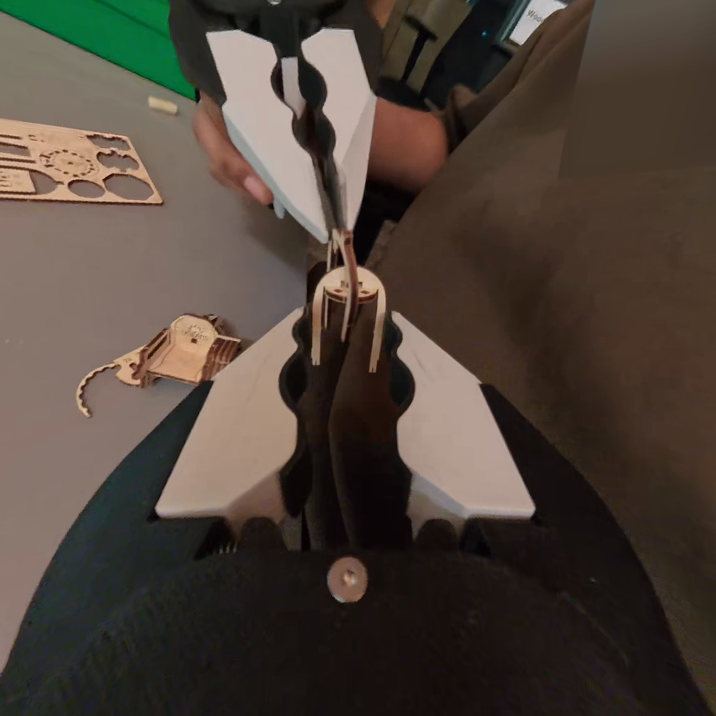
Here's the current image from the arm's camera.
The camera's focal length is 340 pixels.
depth excess of the point at <585, 344> over the point at <450, 642> (cm): 10.3
the point at <347, 689> / the point at <693, 545> distance (cm): 13.0
depth reading for the point at <99, 303> (cm): 20.8
straight-line distance the point at <99, 303> to the point at <450, 642> (cm): 24.6
est. distance the point at <696, 253> to the point at <585, 344> (cm): 4.9
range to the point at <693, 545> (cm): 11.3
farthest of the point at <696, 253> and the point at <347, 689>: point at <696, 253>
the point at <500, 93> camera depth (cm): 28.9
